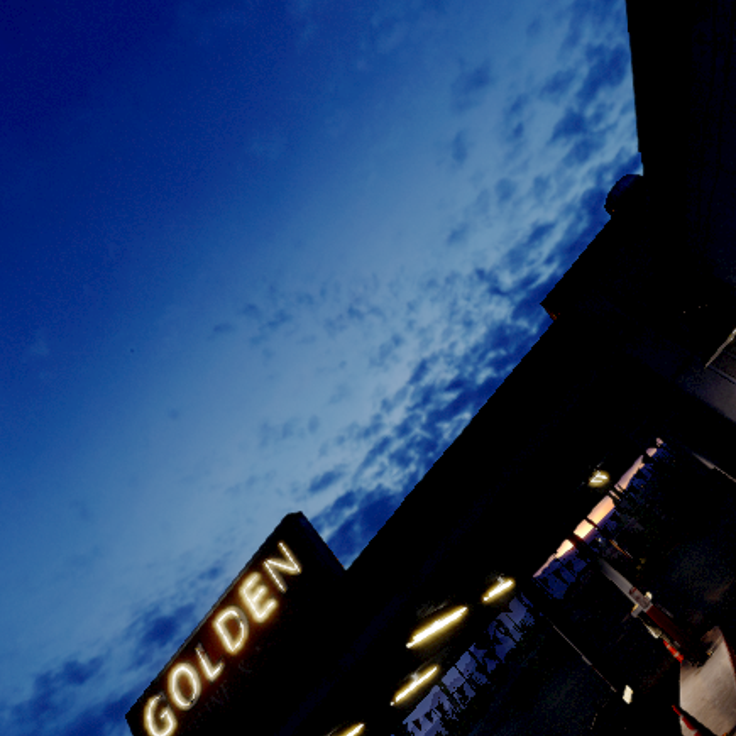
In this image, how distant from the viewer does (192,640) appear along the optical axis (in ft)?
35.5

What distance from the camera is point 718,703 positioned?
11.3 meters

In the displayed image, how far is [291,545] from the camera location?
1016cm

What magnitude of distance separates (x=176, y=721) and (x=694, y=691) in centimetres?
1071

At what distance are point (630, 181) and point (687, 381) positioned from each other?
278cm

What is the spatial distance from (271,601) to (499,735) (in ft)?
118

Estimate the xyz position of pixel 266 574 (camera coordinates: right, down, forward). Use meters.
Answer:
(-1.92, 3.67, 10.30)

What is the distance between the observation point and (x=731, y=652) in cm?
1355

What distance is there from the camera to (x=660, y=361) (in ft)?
20.0

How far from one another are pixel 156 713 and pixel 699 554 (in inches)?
1095

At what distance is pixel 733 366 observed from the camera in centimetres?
581

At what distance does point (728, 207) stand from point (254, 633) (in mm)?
9743

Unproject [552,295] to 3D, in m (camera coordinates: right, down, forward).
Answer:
(2.17, -0.93, 6.63)

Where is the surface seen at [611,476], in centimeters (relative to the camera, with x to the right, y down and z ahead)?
(755, 322, 1835)

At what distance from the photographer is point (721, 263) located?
15.7ft

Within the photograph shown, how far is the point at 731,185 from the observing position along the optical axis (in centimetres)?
354

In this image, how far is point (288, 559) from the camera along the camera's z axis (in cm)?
1014
